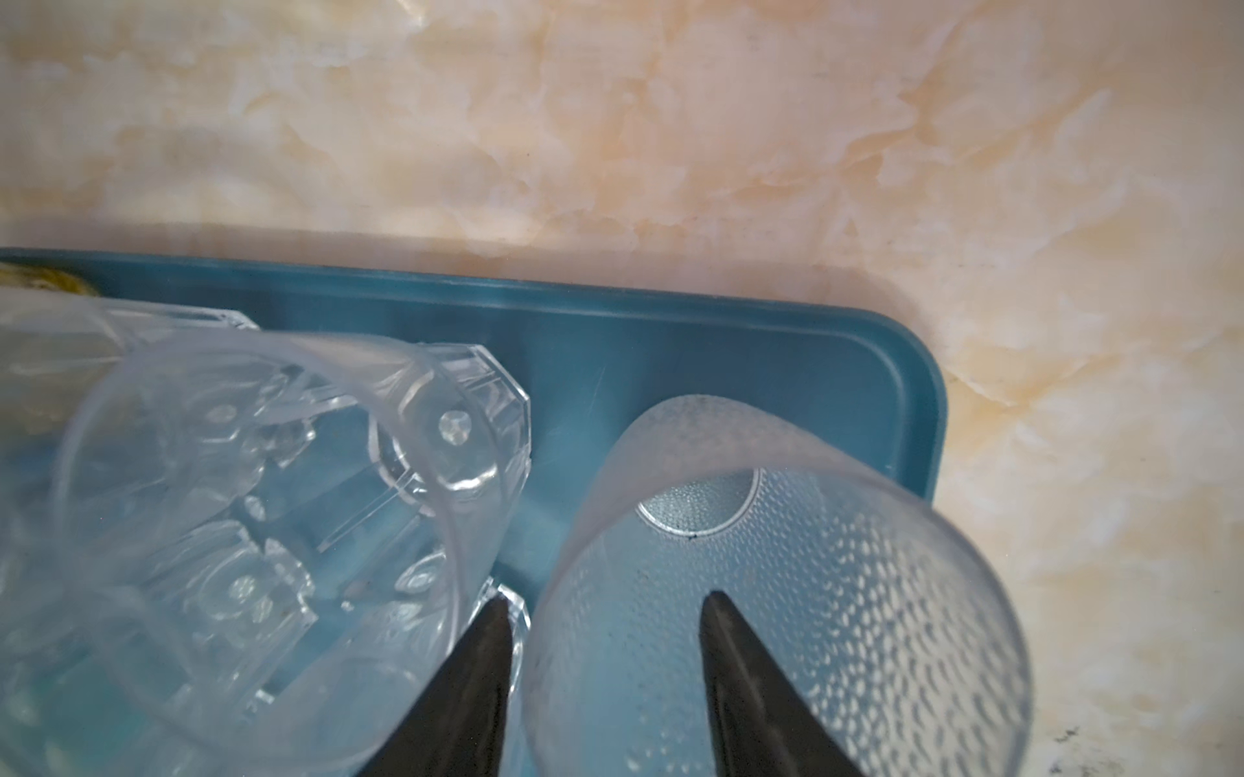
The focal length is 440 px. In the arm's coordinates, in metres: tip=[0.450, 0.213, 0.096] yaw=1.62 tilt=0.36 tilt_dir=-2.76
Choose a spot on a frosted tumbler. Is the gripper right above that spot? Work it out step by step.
Frosted tumbler: at (727, 503)
Going straight down, the gripper lands at: (624, 479)
Error right in the image ≈ 0.038 m
Error up in the image ≈ -0.005 m
Image right, in the arm's axes = (cos(yaw), sin(yaw)) = (cos(1.62), sin(1.62)) = (-0.049, 0.999)
Image up, in the arm's axes = (-sin(yaw), cos(yaw)) = (-0.999, -0.049)
Move = error right * image right + error up * image up = 0.038 * (-0.049, 0.999) + (-0.005) * (-0.999, -0.049) = (0.003, 0.038) m
Goal = tip + move = (0.450, 0.213) + (0.003, 0.038) = (0.453, 0.251) m
Length of the move = sqrt(0.003^2 + 0.038^2) = 0.038 m
Lined up (within 0.02 m)? 0.038 >= 0.02, so no
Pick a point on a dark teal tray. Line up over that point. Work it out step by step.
Dark teal tray: at (602, 351)
Going straight down, the gripper lands at: (624, 479)
Error right in the image ≈ -0.008 m
Error up in the image ≈ 0.047 m
Image right, in the arm's axes = (cos(yaw), sin(yaw)) = (cos(1.62), sin(1.62)) = (-0.049, 0.999)
Image up, in the arm's axes = (-sin(yaw), cos(yaw)) = (-0.999, -0.049)
Move = error right * image right + error up * image up = -0.008 * (-0.049, 0.999) + 0.047 * (-0.999, -0.049) = (-0.047, -0.010) m
Goal = tip + move = (0.450, 0.213) + (-0.047, -0.010) = (0.403, 0.203) m
Length of the move = sqrt((-0.047)^2 + (-0.010)^2) = 0.048 m
Lined up before the move (within 0.02 m)? 0.048 >= 0.02, so no
